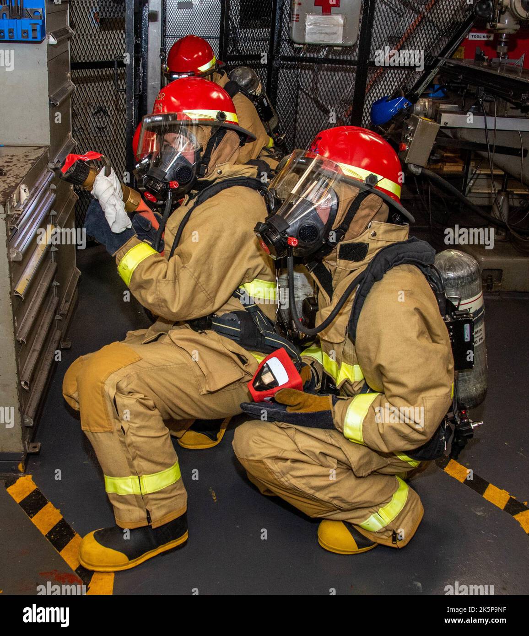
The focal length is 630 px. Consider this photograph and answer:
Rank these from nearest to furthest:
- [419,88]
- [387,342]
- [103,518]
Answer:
[387,342] → [103,518] → [419,88]

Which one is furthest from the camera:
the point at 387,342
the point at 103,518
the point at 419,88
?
the point at 419,88

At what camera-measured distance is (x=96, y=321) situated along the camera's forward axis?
4.80m

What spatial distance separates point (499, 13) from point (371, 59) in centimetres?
136

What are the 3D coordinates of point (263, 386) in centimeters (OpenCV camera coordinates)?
(0, 29, 270)

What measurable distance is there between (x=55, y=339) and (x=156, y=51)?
2285mm

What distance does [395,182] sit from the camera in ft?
8.98

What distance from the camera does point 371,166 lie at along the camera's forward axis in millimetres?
2670

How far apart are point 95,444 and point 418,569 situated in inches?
60.5

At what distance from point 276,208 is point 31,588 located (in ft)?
6.13

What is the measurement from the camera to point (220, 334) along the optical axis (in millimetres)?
3014

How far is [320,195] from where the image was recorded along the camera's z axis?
264 cm

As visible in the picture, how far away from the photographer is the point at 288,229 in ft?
8.55

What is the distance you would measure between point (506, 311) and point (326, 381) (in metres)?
2.91

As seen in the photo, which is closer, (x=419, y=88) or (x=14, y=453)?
(x=14, y=453)

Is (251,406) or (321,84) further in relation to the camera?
(321,84)

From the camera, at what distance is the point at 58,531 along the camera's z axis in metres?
2.88

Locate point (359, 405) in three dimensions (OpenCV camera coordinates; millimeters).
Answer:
(393, 363, 2617)

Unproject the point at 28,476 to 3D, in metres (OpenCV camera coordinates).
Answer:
(-1.20, 0.80, 3.20)

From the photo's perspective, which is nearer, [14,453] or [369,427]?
[369,427]

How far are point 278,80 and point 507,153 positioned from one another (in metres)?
2.65

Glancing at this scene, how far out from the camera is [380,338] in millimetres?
2461

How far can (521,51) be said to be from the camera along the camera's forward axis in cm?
756
